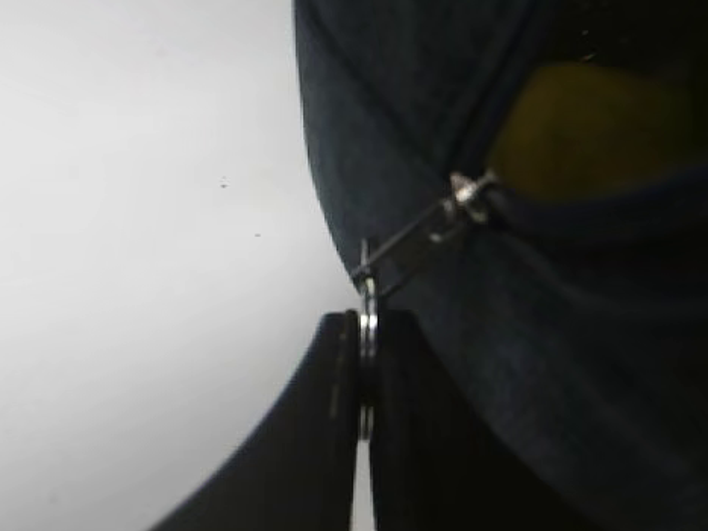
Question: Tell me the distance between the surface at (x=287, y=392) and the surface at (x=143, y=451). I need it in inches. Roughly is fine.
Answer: Roughly 4 in.

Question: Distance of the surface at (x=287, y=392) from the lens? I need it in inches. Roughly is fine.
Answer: Roughly 4 in.

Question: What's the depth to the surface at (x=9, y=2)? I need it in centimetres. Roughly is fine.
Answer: Roughly 26 cm.

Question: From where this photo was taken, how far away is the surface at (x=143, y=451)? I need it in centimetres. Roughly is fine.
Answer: Roughly 17 cm.

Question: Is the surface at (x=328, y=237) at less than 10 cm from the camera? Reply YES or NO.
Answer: NO.

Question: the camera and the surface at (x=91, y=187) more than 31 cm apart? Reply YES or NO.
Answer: NO.

